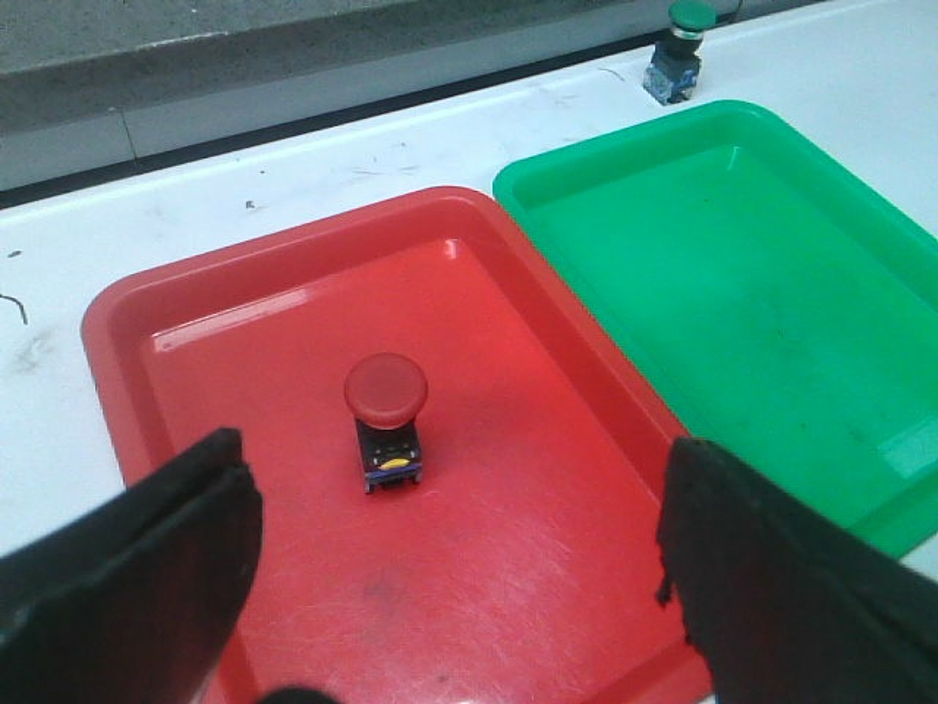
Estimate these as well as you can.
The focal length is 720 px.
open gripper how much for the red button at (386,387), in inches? 1.4 in, roughly.
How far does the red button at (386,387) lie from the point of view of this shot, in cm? That's 32.3 cm.
